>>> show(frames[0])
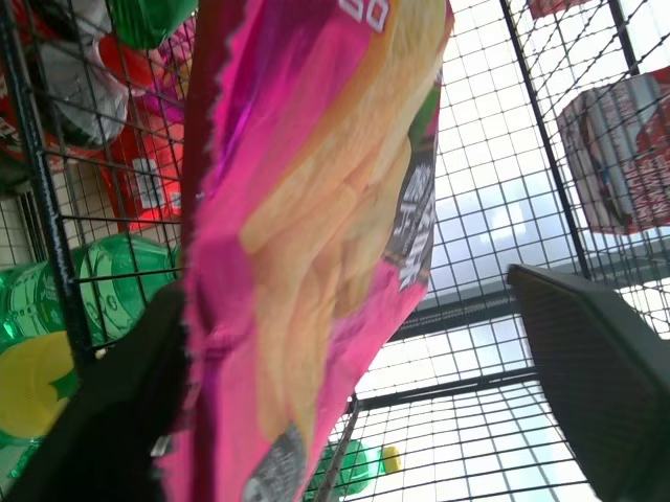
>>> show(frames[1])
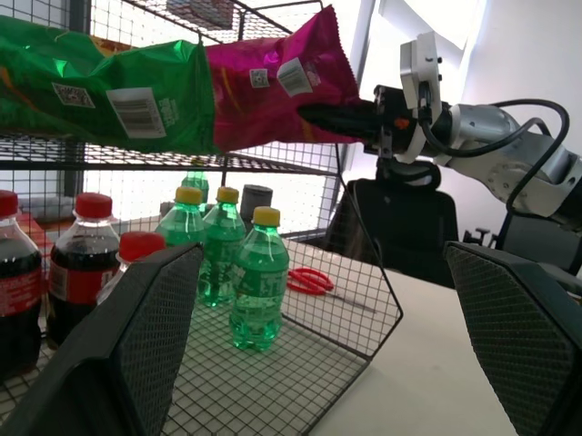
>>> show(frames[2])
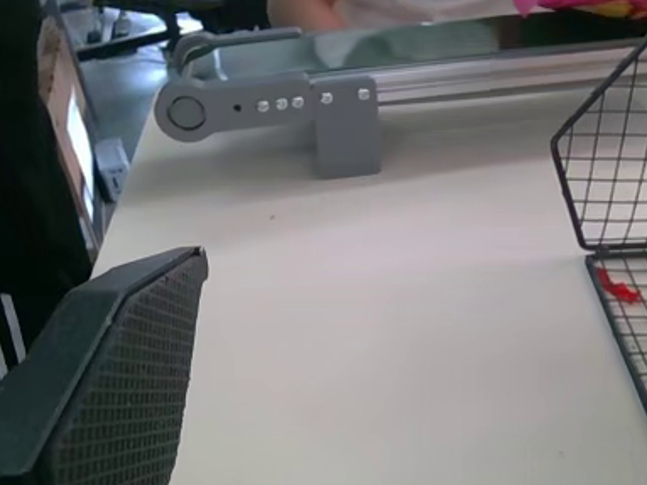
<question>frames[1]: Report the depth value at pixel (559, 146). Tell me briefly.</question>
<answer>31.4 centimetres from the camera.</answer>
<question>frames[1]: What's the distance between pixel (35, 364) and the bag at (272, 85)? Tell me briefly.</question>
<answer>Just about 31.2 centimetres.</answer>
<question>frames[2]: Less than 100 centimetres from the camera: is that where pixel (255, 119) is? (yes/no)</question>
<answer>Yes</answer>
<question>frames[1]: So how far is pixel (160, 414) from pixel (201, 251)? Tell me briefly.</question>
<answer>Close to 4.3 centimetres.</answer>
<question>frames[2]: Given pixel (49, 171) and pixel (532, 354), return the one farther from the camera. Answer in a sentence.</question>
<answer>Pixel (49, 171) is more distant.</answer>
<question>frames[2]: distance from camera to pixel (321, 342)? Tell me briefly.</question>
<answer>Approximately 32.8 centimetres.</answer>
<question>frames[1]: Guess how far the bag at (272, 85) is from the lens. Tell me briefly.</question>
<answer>About 29.6 centimetres from the camera.</answer>
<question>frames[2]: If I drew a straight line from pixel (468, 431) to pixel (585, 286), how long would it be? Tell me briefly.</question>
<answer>About 11.6 centimetres, straight-line.</answer>
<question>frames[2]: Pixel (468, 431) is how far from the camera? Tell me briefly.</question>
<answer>Close to 27.2 centimetres.</answer>
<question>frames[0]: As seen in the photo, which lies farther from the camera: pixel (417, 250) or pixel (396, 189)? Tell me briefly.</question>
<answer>Pixel (417, 250), I'd say.</answer>
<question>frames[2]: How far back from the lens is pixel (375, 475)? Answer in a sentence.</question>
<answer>Pixel (375, 475) sits about 26.1 centimetres away.</answer>
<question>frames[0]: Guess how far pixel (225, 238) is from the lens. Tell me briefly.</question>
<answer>Estimated at 6.6 centimetres.</answer>
